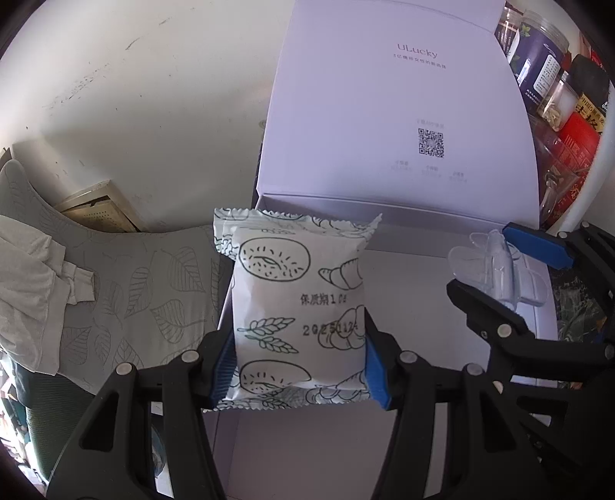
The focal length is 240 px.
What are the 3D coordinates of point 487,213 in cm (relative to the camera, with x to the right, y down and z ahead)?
(12.9, -2.3, 12.5)

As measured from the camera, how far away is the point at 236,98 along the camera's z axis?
32.4 centimetres

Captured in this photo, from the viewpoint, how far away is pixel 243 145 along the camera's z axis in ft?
1.346

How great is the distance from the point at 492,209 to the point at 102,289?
74.1 centimetres

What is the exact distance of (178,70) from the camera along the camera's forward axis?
0.261 m

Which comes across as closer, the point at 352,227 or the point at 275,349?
the point at 275,349

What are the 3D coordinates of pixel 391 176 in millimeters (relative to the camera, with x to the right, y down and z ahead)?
(56, -43, 135)

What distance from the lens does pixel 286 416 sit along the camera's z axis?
0.416 ft

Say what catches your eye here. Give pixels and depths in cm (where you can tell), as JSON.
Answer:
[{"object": "box", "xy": [388, 269], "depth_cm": 17.4}, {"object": "cloth", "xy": [27, 284]}, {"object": "wall", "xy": [153, 96], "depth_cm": 29.1}, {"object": "cushion", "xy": [127, 289], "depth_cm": 47.9}]

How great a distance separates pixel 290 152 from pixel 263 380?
0.130 m

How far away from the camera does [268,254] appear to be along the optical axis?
0.095 metres

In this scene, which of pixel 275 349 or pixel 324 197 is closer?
pixel 275 349

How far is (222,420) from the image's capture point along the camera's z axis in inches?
4.07

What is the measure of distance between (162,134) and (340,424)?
509 millimetres

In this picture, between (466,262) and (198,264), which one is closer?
(466,262)

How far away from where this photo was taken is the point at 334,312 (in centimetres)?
8.7

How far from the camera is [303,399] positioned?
0.278 ft

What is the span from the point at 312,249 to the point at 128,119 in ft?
1.555
